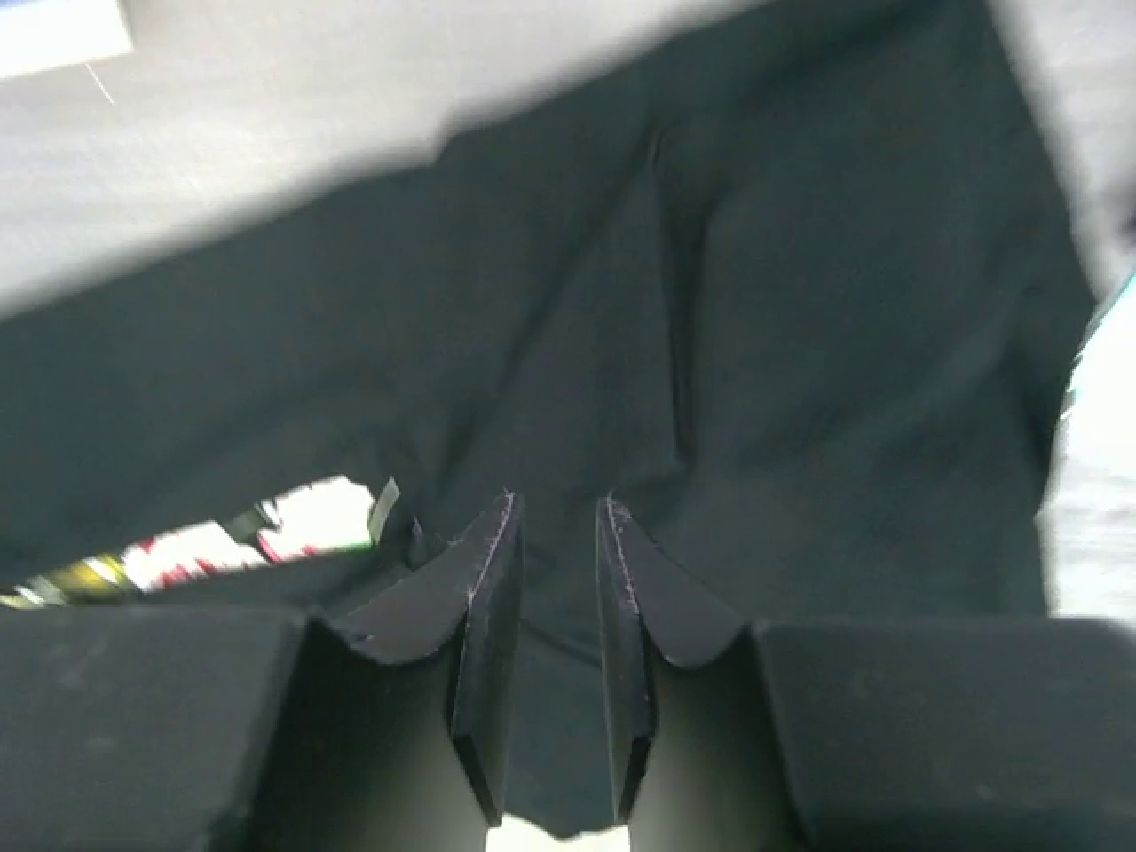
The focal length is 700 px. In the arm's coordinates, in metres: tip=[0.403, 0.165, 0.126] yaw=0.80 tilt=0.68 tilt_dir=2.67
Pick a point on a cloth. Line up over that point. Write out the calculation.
Cloth: pixel (755, 288)
Where the gripper would land: (625, 419)
Gap right in the image ≈ 0.040 m
Gap up in the image ≈ 0.044 m
Image right, in the arm's axes = (cos(yaw), sin(yaw)) = (cos(0.80), sin(0.80)) = (0.697, 0.717)
Image up, in the arm's axes = (-sin(yaw), cos(yaw)) = (-0.717, 0.697)
Move = gap right × image right + gap up × image up = 0.040 × (0.697, 0.717) + 0.044 × (-0.717, 0.697) = (-0.004, 0.059) m
New position = tip + move = (0.403, 0.165) + (-0.004, 0.059) = (0.399, 0.224) m
Length of the move = √((-0.004)² + 0.059²) = 0.059 m
Already lined up (within 0.02 m)? 0.059 ≥ 0.02, so no
